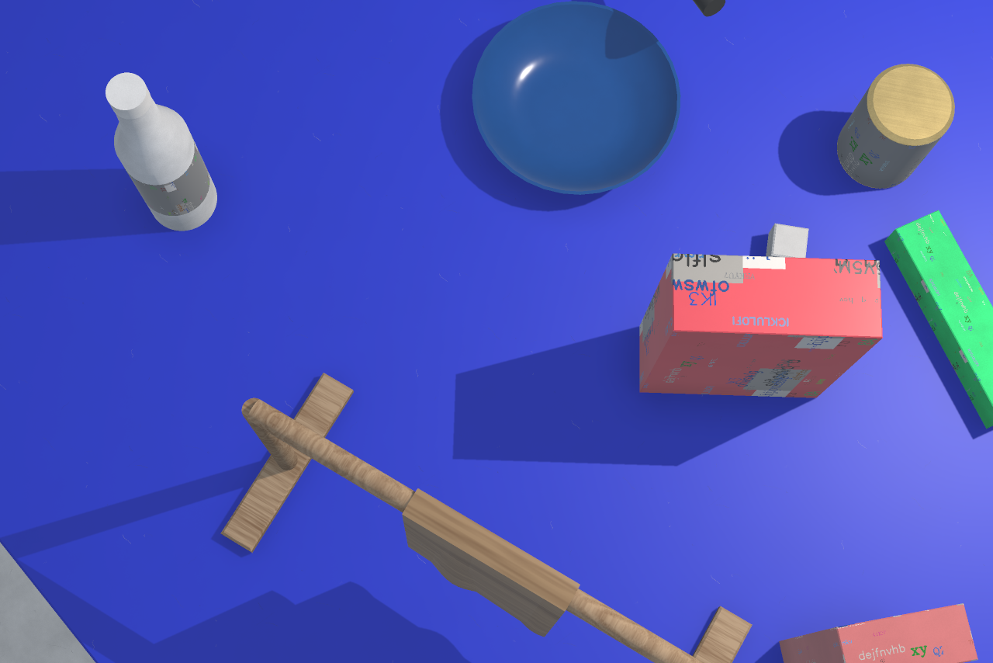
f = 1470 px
Distance of the spot at (766, 360) from camera < 0.8 m?
Answer: no
Distance of the bottle at pixel (160, 156) from camera < 0.58 m?
Answer: no
Distance of the can at pixel (895, 126) from camera < 3 m?
Answer: yes
Distance of the spot at (630, 88) from camera < 0.6 m?
Answer: no
Distance of the spot at (216, 498) from camera < 3 m?
Answer: yes
Distance of the bowl at pixel (576, 98) from camera < 2.8 m?
Answer: yes
whether the box at pixel (758, 324) is farther from the viewer than the spot at (767, 229)
Answer: no
Range to the spot at (759, 247)?
Answer: about 1.30 m
